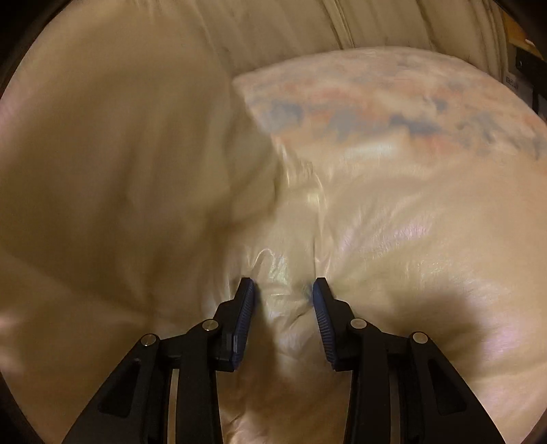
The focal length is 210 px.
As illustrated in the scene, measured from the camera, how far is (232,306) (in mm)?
82

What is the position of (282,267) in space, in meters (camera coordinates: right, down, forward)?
(0.002, 0.023, 0.113)

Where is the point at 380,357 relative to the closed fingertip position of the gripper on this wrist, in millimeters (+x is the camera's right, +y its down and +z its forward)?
(30, 3, -81)

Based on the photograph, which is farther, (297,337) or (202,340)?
(297,337)

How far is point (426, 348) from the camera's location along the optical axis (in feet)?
0.15

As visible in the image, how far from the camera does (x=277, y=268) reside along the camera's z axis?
11.3 cm

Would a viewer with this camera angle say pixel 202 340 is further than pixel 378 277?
No

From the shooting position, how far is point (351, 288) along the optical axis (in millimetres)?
101

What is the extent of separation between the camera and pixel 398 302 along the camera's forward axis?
8.9cm

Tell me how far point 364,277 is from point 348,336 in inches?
1.83

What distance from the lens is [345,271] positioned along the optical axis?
106 millimetres

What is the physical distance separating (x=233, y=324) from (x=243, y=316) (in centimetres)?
1.0

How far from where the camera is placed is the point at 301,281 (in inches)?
4.24

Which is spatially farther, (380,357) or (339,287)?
(339,287)

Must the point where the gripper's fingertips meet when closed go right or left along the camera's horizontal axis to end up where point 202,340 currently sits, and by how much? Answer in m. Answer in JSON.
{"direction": "left", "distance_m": 0.026}

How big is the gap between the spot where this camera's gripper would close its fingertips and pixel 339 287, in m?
0.04

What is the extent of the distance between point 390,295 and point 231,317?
0.08 metres

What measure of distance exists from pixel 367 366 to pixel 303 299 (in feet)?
0.19

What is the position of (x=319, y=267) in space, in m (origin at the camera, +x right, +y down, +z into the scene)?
(0.022, 0.023, 0.111)

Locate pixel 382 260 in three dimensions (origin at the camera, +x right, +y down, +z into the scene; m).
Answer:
(0.057, 0.019, 0.103)

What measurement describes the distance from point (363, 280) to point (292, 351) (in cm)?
5.1

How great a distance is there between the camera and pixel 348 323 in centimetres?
6.7

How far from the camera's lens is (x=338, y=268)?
10.8 cm
